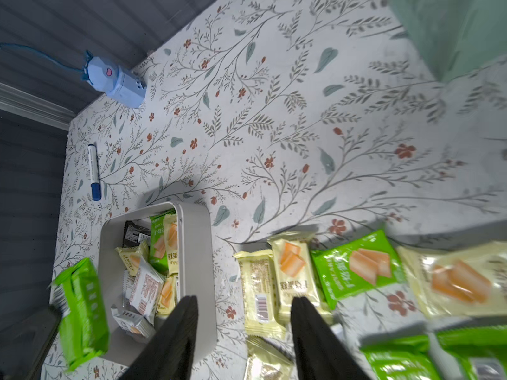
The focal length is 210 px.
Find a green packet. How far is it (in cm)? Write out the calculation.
Location: (76, 296)
Edges: (62, 318), (104, 308)
Apparent span = √((104 − 62)² + (318 − 308)²) = 43 px
True span ≈ 3.7 cm
Depth = focal length × true span ÷ apparent span = 210 × 3.7 ÷ 43 = 18.1 cm
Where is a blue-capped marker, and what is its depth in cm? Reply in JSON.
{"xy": [95, 186], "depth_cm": 49.2}
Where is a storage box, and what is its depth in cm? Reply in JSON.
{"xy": [195, 251], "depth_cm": 27.3}
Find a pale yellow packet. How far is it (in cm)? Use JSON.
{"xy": [497, 277], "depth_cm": 14.9}
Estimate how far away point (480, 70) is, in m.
0.184
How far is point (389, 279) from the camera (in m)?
0.181
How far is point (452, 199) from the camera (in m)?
0.179
